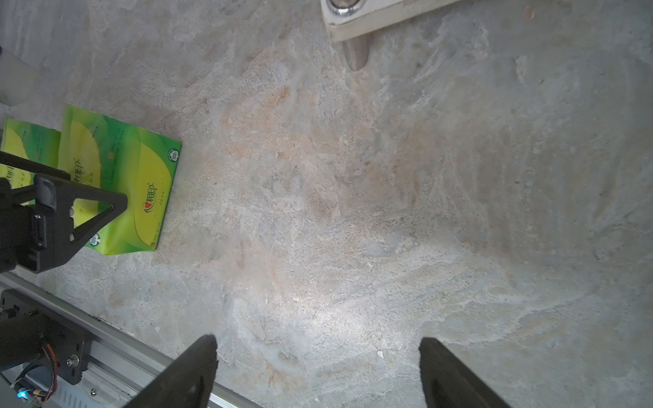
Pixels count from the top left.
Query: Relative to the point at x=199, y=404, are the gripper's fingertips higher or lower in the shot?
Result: In the shot, the gripper's fingertips appear higher than the point at x=199, y=404.
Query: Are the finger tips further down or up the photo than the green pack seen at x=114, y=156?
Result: In the photo, the finger tips appear further down.
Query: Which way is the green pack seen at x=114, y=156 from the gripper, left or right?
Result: The answer is left.
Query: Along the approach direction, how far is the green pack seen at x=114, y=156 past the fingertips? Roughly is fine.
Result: 0.18 m forward.
